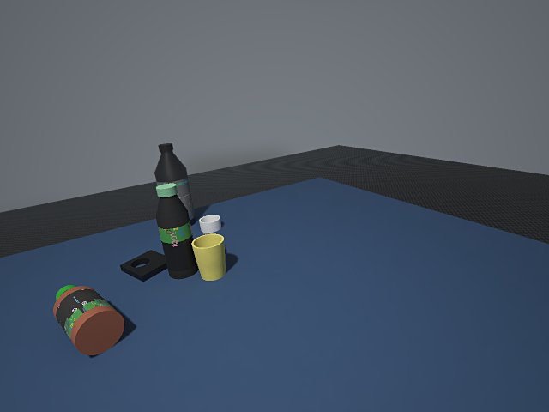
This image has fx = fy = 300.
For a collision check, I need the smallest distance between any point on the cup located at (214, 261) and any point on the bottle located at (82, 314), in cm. 13
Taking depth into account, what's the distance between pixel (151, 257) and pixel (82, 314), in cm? 21
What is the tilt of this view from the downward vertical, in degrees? 70
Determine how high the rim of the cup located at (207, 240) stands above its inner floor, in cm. 6
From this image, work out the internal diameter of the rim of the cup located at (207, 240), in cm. 5
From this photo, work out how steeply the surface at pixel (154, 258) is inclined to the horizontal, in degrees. 0
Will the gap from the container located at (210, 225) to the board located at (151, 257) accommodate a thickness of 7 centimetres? yes
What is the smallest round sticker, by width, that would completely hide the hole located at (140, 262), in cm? 3
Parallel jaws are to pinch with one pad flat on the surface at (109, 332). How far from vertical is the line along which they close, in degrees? 90
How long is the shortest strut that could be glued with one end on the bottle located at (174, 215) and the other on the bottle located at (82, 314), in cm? 11
